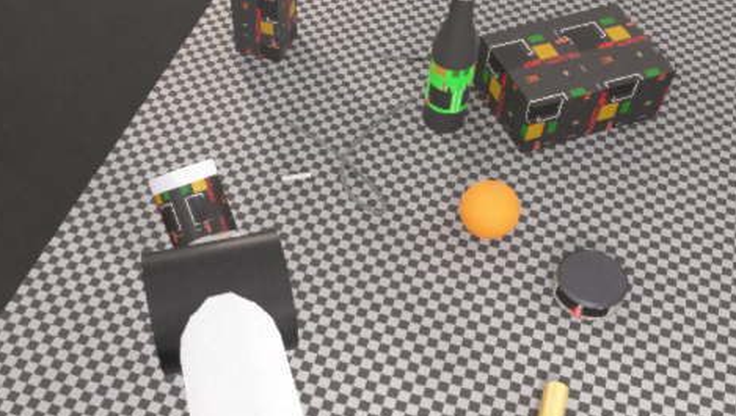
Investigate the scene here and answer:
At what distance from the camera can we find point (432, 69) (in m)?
1.14

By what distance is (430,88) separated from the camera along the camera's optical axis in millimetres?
1160

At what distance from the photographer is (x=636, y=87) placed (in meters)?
1.17

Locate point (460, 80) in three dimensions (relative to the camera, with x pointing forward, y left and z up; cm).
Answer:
(113.1, -12.1, 16.7)

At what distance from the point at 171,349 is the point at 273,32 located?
80.7cm

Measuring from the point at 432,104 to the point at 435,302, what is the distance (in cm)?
29.6

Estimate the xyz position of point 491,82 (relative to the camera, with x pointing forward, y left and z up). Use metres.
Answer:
(1.213, -0.174, 0.176)

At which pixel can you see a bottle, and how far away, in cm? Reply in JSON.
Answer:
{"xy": [452, 60], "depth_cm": 110.4}

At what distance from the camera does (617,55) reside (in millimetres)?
1191

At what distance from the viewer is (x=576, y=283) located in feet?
3.31

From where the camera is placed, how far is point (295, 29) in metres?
1.31

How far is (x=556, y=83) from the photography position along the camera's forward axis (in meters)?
1.15

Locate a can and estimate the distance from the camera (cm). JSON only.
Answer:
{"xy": [590, 284], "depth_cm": 100.8}

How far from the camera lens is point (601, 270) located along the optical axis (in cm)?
102.2
